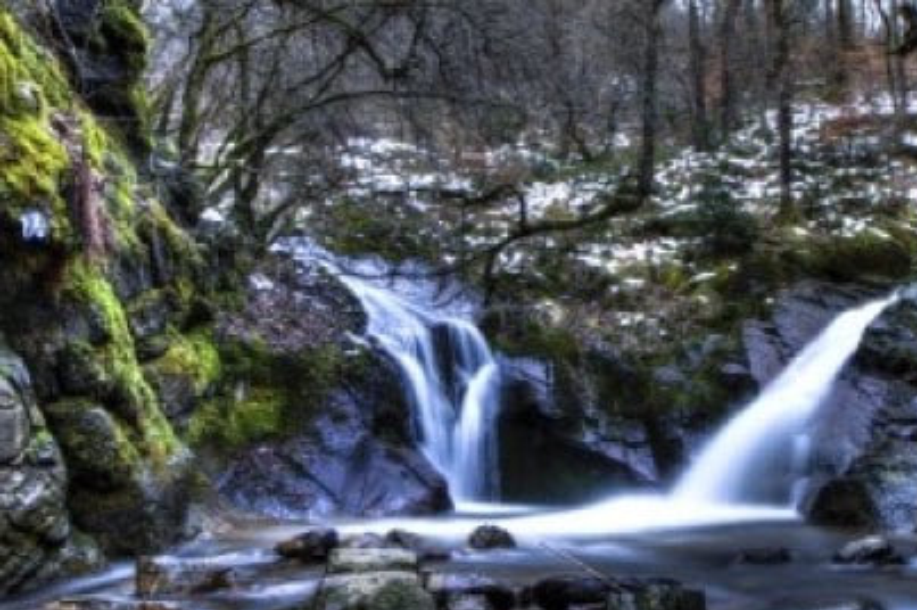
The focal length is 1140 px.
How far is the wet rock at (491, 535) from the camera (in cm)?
882.0
